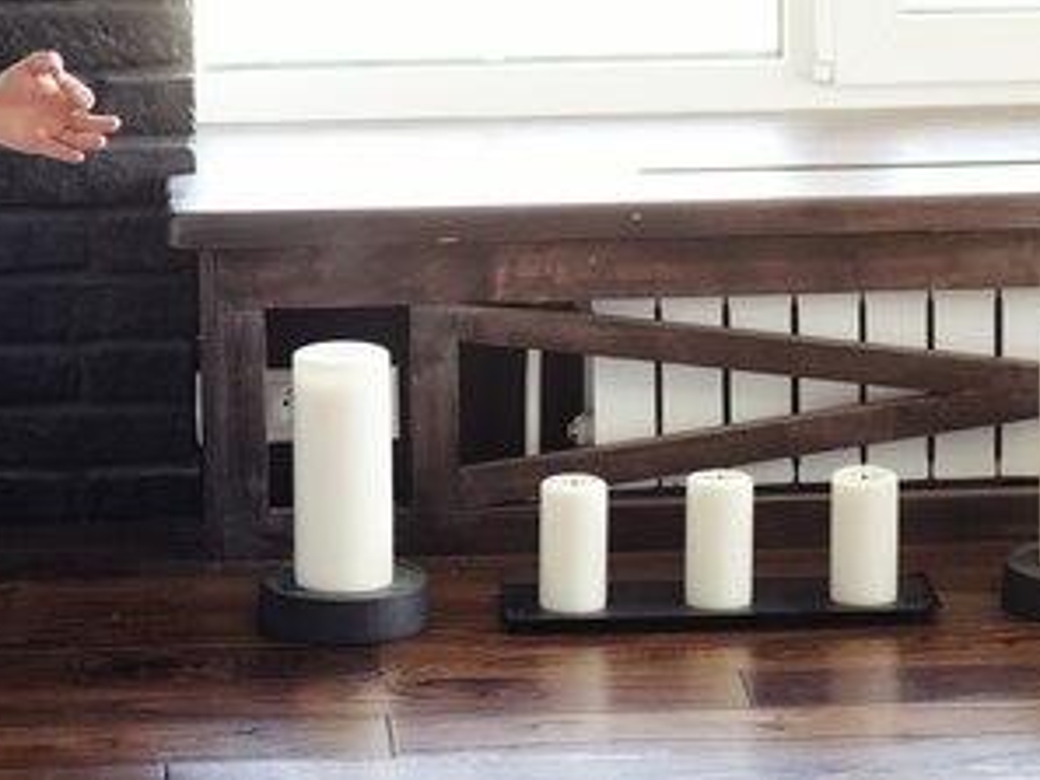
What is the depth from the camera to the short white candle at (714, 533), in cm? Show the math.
Edges: (718, 469), (718, 614)
Physical span parallel to the image plane ≈ 16.1 cm
Apparent span = 614 - 469 = 145 px
Focal length ≈ 3330 px
Distance from the camera = focal length × physical span / apparent span = 3330 × 16.1 / 145 = 369.7 cm
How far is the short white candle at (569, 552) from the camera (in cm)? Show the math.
Edges: (574, 472), (571, 616)
Physical span parallel to the image plane ≈ 15.8 cm
Apparent span = √((574 - 571)² + (616 - 472)²) = 144 px
Distance from the camera = focal length × physical span / apparent span = 3330 × 15.8 / 144 = 365.4 cm
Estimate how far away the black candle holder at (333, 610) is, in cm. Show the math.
Edges: (257, 609), (430, 604)
Physical span parallel to the image plane ≈ 19.0 cm
Apparent span = √((430 - 257)² + (609 - 604)²) = 173 px
Distance from the camera = focal length × physical span / apparent span = 3330 × 19.0 / 173 = 365.7 cm
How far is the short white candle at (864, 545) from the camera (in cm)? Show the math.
Edges: (864, 464), (864, 609)
Physical span parallel to the image plane ≈ 16.1 cm
Apparent span = 609 - 464 = 145 px
Distance from the camera = focal length × physical span / apparent span = 3330 × 16.1 / 145 = 369.7 cm
